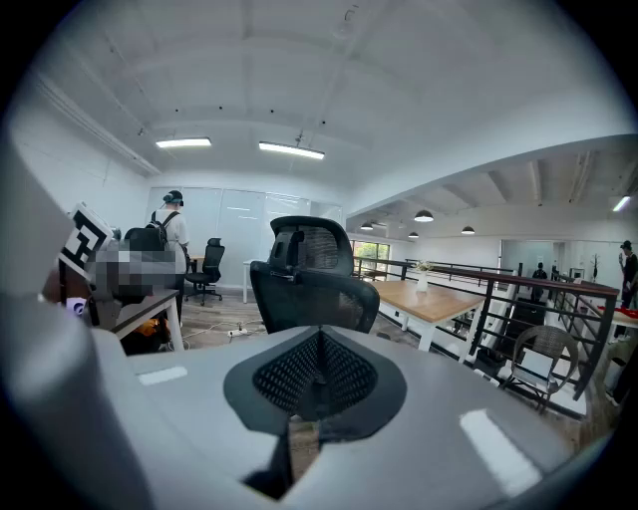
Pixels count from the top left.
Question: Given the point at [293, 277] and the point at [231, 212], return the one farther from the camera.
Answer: the point at [231, 212]

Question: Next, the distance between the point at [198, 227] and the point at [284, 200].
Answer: 2.23 metres

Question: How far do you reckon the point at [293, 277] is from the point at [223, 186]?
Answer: 4.01 metres

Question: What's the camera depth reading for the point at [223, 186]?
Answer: 3.17 metres

